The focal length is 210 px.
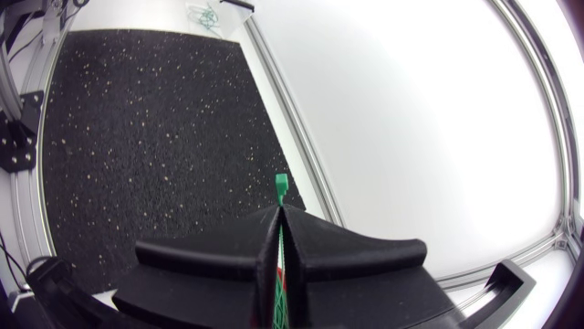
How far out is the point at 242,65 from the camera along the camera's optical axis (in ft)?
2.009

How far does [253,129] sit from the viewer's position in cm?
54.1

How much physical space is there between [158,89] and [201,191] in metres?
0.252

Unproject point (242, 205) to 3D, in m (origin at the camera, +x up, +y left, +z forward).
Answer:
(-0.110, 0.089, 0.435)

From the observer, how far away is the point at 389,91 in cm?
47.6

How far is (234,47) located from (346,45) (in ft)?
1.198

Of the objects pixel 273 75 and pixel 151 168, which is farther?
pixel 273 75

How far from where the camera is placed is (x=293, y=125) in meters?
0.659

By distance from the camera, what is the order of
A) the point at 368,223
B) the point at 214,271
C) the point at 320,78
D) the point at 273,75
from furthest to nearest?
the point at 273,75 → the point at 320,78 → the point at 368,223 → the point at 214,271

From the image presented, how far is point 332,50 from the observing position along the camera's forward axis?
56.4 centimetres

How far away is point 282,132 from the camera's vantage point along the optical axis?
632mm

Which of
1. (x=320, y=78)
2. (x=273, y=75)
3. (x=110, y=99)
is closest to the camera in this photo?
(x=110, y=99)

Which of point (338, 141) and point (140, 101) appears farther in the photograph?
point (338, 141)

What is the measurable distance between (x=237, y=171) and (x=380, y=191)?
39.1cm

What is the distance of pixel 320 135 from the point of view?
64.6 centimetres

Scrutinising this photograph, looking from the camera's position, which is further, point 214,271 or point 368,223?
point 368,223

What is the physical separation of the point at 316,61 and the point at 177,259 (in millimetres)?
668

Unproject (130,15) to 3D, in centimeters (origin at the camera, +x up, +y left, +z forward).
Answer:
(41.6, 45.9, 38.9)

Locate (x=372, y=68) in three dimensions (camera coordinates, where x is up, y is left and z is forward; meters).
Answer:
(0.234, -0.243, 0.493)

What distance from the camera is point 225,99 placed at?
0.517 meters

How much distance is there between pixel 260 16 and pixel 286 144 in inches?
22.73

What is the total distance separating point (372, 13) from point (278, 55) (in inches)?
14.85

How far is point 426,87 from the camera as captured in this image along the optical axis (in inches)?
15.89
